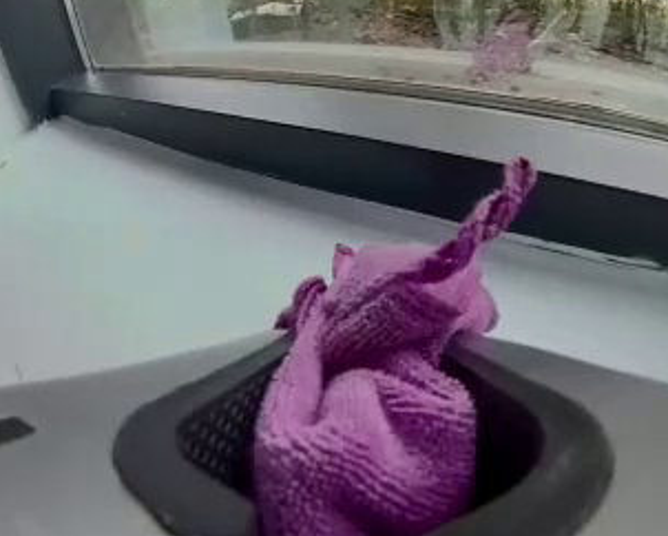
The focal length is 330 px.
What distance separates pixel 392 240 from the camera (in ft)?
0.665

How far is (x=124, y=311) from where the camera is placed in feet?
0.651

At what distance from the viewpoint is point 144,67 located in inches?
15.07

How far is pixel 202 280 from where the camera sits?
0.207m

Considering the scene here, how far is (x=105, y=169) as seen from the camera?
0.314 meters

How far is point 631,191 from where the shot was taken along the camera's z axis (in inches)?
4.96

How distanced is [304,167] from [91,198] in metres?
0.216

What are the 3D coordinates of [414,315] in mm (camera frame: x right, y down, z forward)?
(21, 13, 90)

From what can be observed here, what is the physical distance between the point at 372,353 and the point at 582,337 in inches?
4.70

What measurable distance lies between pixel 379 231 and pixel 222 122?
0.153m

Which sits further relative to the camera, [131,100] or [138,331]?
[131,100]

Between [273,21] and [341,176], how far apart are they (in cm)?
17.3

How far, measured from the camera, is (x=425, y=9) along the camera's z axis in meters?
0.181

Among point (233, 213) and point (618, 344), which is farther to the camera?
point (233, 213)

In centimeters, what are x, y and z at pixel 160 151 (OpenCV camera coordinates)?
(-18.4, -11.1, 31.6)

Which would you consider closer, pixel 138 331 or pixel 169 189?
pixel 138 331

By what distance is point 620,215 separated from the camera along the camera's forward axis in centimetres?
13.7

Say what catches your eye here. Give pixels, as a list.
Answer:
- crumpled purple cloth [377, 437]
